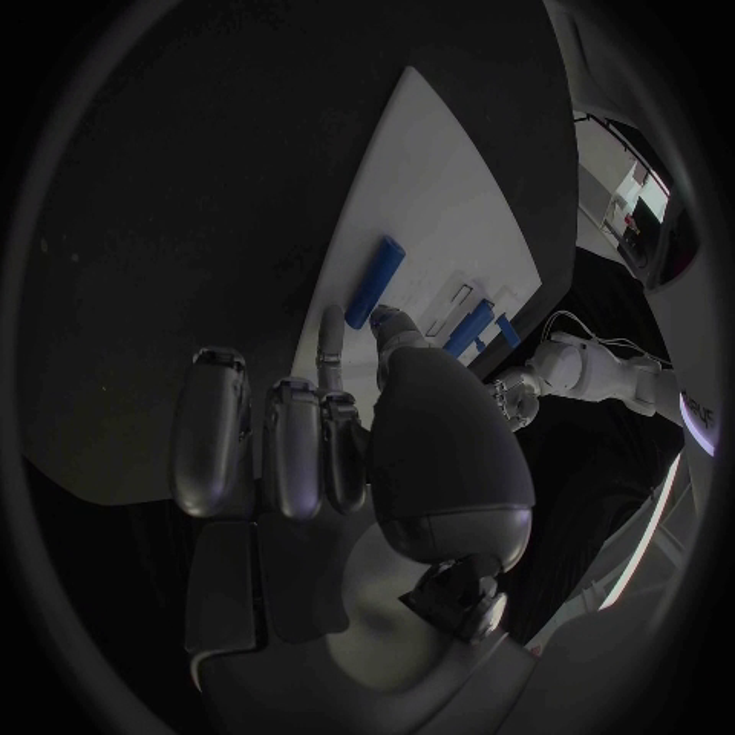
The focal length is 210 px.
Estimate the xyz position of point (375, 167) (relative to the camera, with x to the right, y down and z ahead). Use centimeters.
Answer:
(0.6, -7.3, 7.7)

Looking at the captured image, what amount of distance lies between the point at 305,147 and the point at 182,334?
0.104 meters

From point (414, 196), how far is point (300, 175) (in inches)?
2.37

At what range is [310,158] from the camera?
6.7 cm

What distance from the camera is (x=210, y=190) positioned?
0.058m

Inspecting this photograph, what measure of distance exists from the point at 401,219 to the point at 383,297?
0.160 feet

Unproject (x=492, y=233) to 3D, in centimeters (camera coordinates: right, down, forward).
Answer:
(11.0, -9.0, 13.9)

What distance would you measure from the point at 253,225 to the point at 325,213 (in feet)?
0.112

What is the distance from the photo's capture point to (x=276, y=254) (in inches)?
3.66

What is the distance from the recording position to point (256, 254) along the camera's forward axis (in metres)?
0.088

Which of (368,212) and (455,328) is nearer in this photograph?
(368,212)

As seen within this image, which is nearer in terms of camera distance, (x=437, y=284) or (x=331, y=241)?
(x=331, y=241)

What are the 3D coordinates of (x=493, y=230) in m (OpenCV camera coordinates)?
(0.110, -0.091, 0.137)

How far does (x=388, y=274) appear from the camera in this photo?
0.372 feet

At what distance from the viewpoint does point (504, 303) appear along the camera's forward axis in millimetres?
245

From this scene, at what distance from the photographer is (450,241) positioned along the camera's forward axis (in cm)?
13.0

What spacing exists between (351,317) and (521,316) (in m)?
0.417

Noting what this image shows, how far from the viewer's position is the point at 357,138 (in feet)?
0.222

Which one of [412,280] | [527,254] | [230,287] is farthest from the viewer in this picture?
[527,254]

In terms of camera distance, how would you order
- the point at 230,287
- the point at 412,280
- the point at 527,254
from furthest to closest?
the point at 527,254
the point at 412,280
the point at 230,287

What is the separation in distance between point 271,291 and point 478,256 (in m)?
0.165

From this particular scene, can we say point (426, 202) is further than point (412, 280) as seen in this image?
No

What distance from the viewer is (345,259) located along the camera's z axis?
4.25 inches
